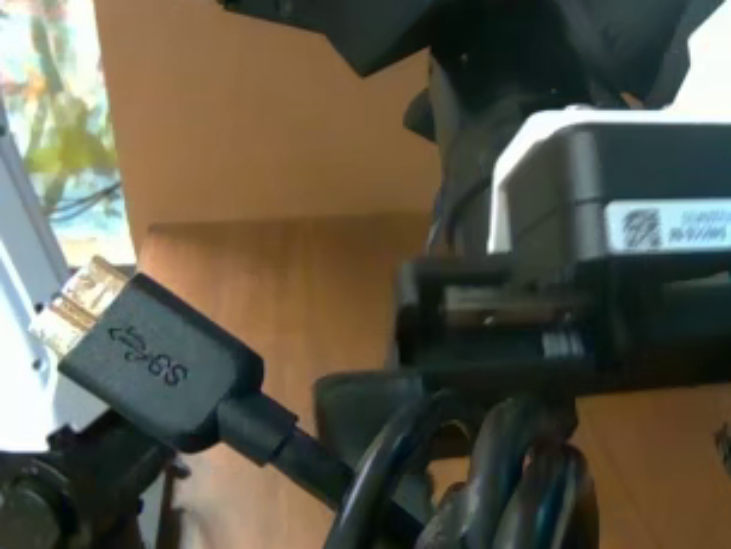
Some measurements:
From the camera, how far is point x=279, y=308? Approximately 85.8 cm
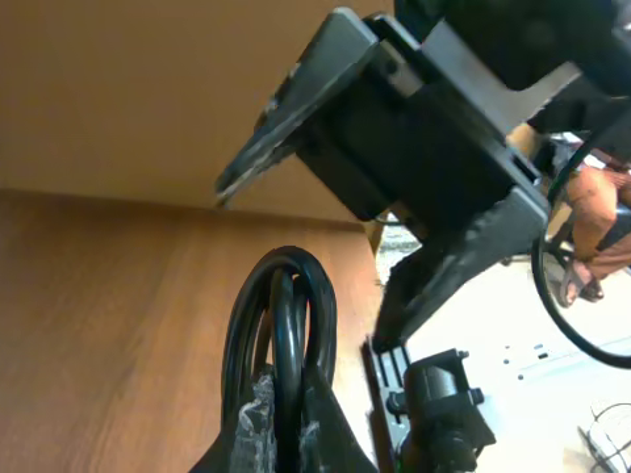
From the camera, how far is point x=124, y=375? Approximately 53.3 cm
